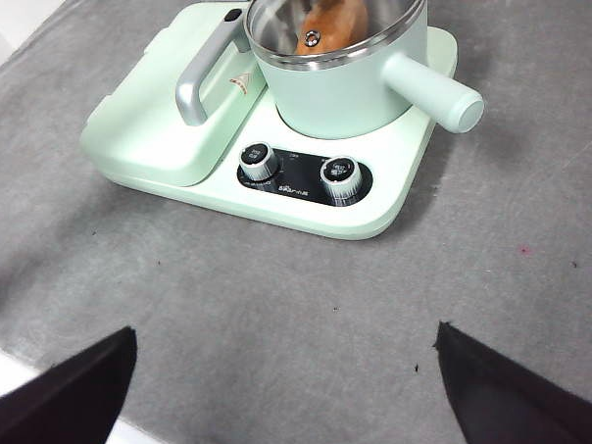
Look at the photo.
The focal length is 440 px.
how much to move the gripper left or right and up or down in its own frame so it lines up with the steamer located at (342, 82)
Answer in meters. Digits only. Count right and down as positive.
0.046, -0.056

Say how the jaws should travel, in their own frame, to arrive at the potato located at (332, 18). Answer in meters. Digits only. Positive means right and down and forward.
0.040, -0.107, 0.321

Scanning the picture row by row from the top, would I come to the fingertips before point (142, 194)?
Nope

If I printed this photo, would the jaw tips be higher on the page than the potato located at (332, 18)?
Nope

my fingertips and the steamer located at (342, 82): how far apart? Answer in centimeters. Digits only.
29.0

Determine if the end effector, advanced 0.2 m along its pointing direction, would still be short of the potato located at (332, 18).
Yep

